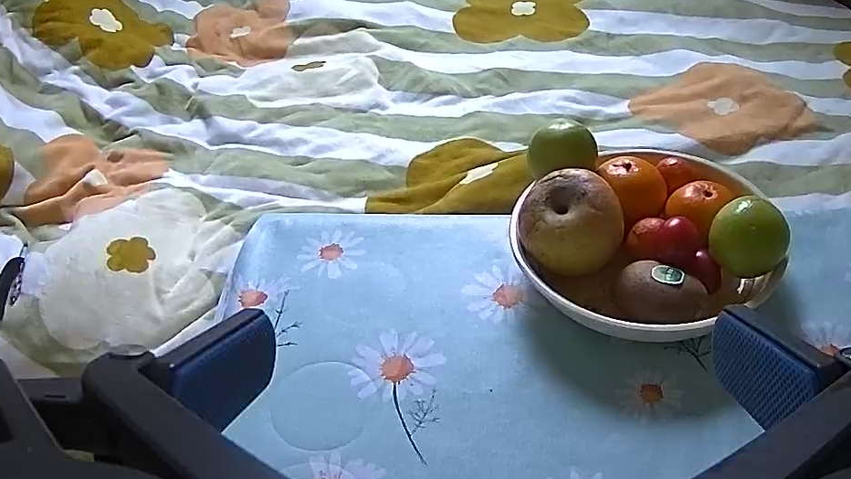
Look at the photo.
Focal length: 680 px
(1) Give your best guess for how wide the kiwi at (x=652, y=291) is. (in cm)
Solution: 3.8 centimetres
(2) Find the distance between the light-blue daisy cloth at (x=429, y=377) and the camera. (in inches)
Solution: 16.5 inches
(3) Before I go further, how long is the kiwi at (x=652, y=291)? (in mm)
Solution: 62 millimetres
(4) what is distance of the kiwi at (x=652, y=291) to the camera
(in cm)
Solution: 41.6 centimetres
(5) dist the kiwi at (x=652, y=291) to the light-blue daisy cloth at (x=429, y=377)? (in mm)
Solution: 151 millimetres
